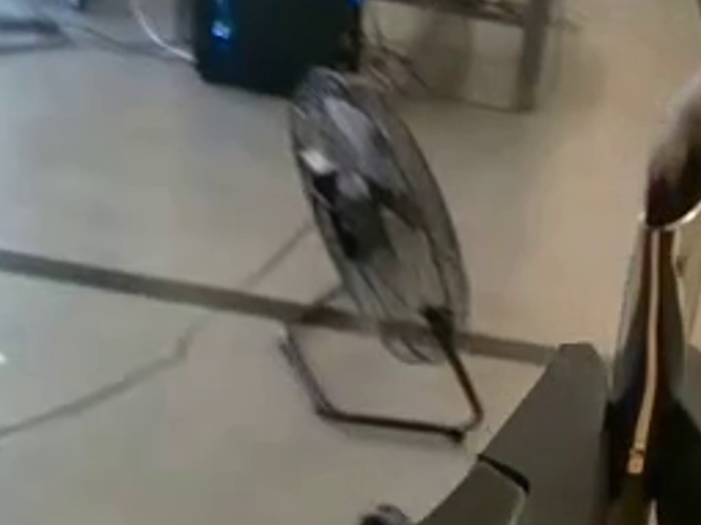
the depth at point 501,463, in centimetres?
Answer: 7.2 cm
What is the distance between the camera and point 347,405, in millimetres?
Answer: 1692 mm
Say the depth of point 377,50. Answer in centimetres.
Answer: 314.7 cm
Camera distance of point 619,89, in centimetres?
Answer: 309.0 cm
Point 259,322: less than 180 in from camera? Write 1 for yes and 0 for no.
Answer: 1
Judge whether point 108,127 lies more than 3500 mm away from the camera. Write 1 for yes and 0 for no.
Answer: 0
